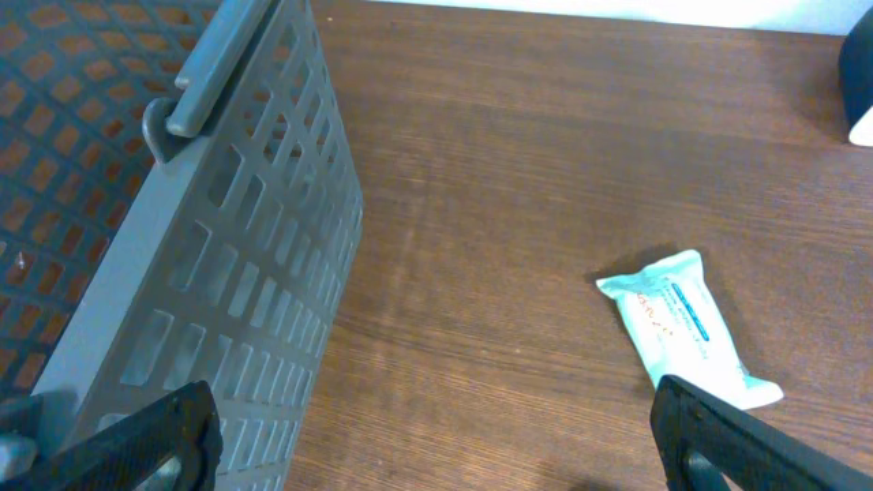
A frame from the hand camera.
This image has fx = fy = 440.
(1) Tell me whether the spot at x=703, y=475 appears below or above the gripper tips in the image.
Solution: below
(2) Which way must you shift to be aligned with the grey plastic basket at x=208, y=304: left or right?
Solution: left
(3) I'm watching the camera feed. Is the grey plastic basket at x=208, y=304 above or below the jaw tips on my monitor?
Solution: above
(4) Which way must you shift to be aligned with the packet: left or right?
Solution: right
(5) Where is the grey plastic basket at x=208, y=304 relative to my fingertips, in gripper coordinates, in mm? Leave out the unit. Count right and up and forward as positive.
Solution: [-99, -34, 89]
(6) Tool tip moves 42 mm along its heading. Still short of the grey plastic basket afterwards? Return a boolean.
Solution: true
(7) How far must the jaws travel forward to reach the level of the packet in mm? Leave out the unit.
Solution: 212
